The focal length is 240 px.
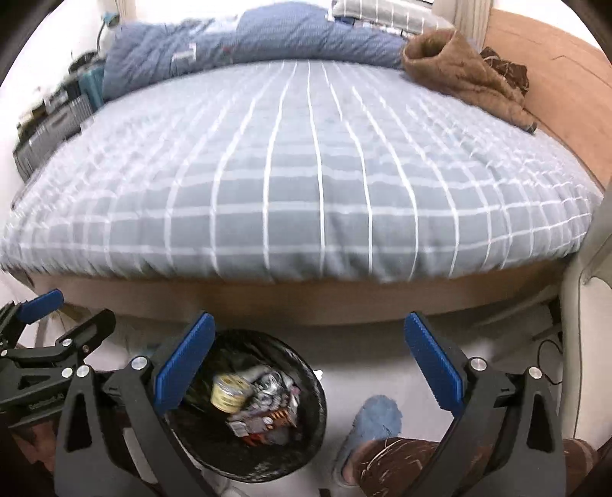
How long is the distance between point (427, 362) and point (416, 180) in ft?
0.652

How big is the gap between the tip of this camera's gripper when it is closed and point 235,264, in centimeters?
10.4

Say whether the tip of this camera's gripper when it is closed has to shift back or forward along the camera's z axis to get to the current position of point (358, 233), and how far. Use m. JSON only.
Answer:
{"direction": "forward", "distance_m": 0.076}

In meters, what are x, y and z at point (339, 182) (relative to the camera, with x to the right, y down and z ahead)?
(0.025, -0.062, 0.212)

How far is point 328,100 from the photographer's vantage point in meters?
0.362

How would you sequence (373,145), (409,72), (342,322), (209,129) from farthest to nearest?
(409,72) → (342,322) → (209,129) → (373,145)

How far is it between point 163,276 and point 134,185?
0.117 metres

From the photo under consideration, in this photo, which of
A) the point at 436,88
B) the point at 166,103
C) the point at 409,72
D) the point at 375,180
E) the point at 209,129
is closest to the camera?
the point at 375,180

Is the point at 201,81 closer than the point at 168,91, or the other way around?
the point at 168,91

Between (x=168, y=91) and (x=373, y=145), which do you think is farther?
(x=168, y=91)

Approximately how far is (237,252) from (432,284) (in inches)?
10.17

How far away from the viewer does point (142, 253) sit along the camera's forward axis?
0.646 feet

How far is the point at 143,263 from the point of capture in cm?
20.0

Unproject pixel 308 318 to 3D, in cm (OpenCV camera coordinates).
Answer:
(-0.5, 11.0, 36.1)

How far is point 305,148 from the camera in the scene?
0.767 ft

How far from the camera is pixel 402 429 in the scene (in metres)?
0.455

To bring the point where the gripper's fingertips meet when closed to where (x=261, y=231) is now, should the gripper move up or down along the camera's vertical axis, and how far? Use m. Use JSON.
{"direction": "up", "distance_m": 0.051}

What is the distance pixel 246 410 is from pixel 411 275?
43.8cm

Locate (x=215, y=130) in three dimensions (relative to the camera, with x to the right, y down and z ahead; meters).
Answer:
(-0.139, -0.173, 0.291)

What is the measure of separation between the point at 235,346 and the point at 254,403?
0.520 ft

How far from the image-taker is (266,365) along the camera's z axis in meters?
0.481

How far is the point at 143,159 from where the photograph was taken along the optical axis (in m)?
0.255

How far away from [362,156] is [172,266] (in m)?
0.227

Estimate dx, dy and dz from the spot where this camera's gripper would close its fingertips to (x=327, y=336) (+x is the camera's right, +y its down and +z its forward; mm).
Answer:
(41, 203, 488)

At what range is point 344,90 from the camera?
0.410m

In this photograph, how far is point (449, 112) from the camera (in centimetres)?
37.7

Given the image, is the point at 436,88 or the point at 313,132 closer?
the point at 313,132
